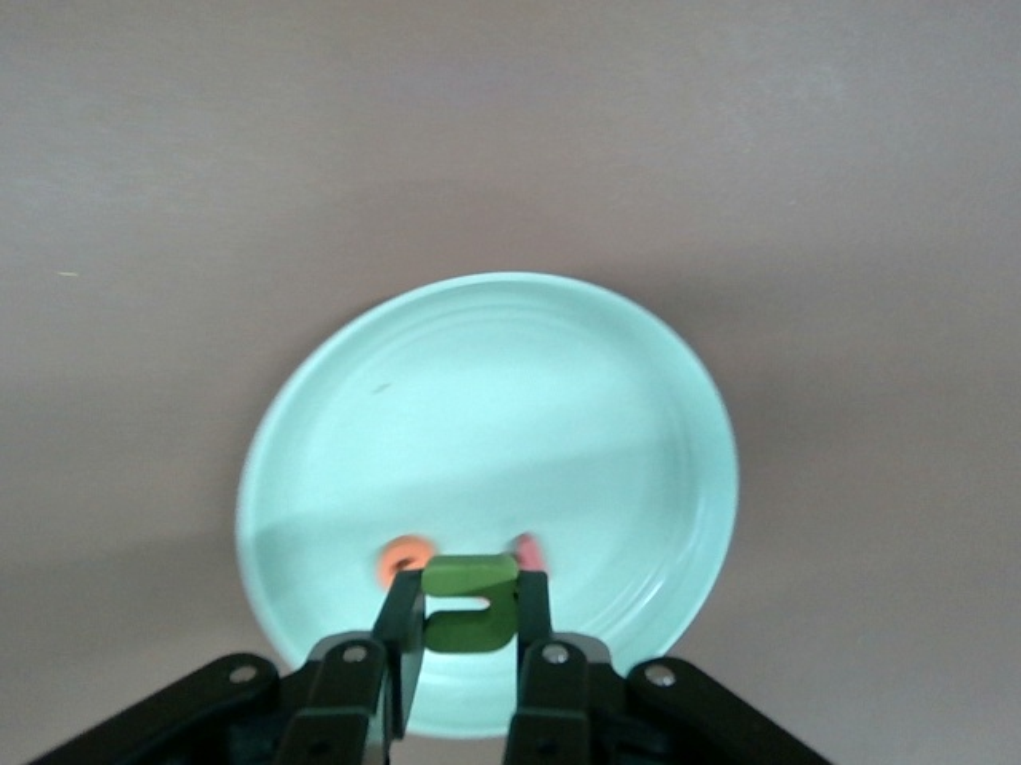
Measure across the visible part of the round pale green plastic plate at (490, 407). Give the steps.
Actual size: about 19.2 cm
Opposite edges: (245, 466), (735, 474)
Size in the image = sqrt((735 - 245)^2 + (474 - 466)^2) = 490 px
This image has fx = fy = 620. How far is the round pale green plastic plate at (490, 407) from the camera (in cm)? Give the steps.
Distance from the camera = focal length * actual size / size in the image = 620 * 19.2 / 490 = 24.3 cm
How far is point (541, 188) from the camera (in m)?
0.241
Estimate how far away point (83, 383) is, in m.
0.227
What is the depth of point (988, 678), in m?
0.346
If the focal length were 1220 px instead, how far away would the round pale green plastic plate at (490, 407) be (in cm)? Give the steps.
Distance from the camera = focal length * actual size / size in the image = 1220 * 19.2 / 490 = 47.8 cm
